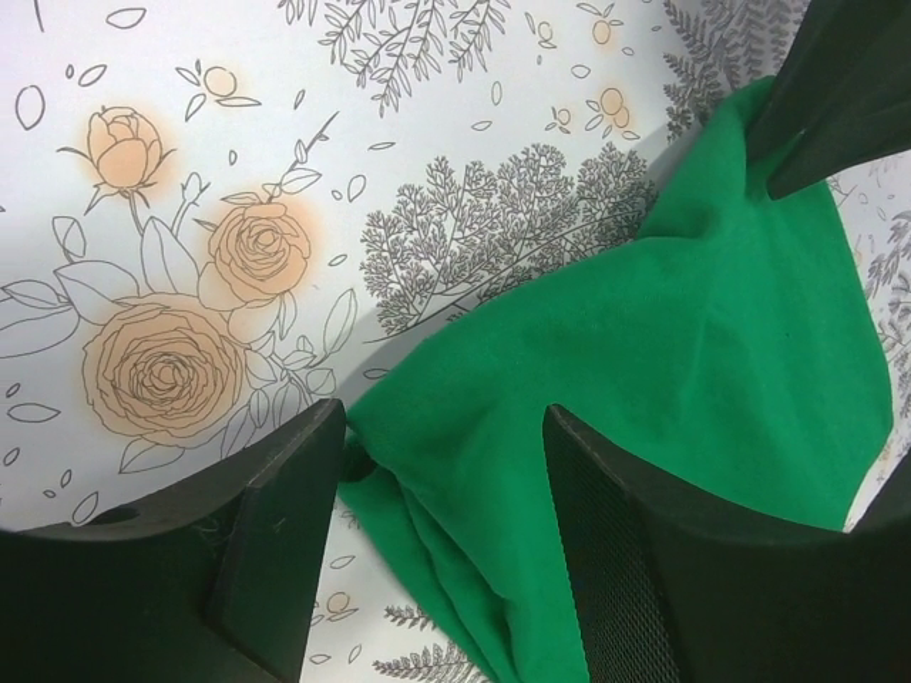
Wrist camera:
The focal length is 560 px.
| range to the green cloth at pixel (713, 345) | 22 cm |
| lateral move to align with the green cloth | 11 cm to the right |
